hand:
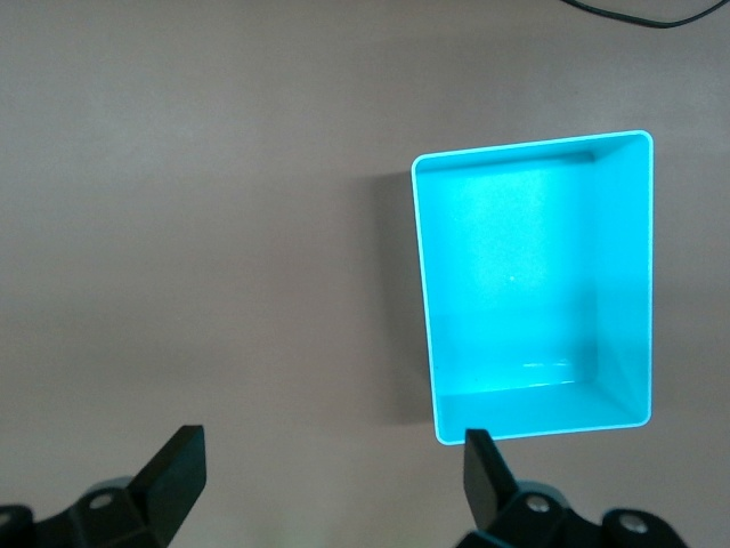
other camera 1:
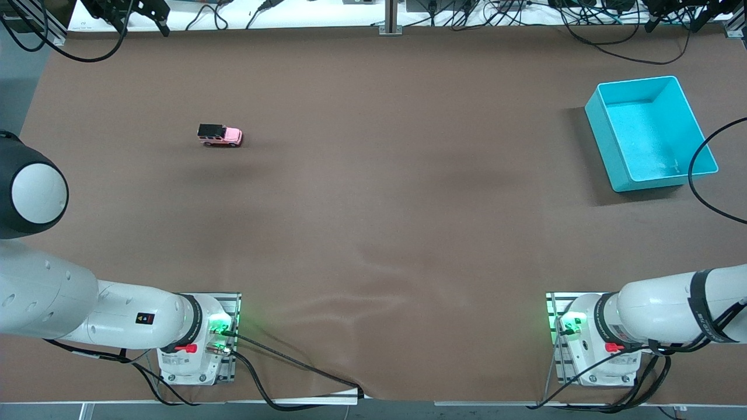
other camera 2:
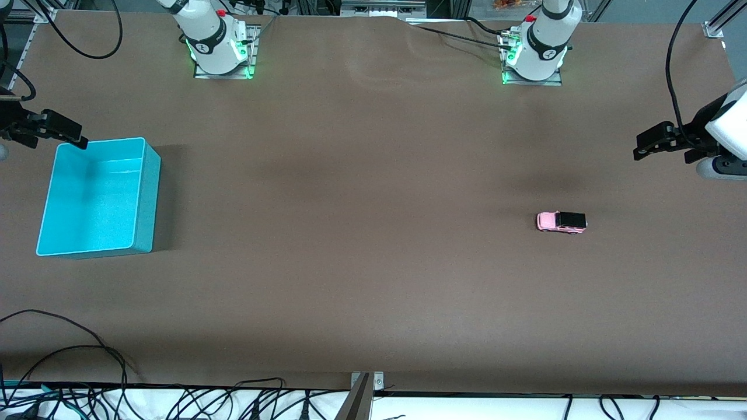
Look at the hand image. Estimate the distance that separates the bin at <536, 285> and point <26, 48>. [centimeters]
Roughly 68.1 cm in a straight line.
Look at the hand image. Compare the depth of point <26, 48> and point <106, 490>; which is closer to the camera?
Looks like point <106, 490>.
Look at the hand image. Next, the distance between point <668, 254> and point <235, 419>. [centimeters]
Around 59.9 cm, point to point.
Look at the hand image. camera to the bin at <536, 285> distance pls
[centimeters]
Roughly 55.8 cm.
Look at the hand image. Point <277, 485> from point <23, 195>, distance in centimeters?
Roughly 50.4 cm.
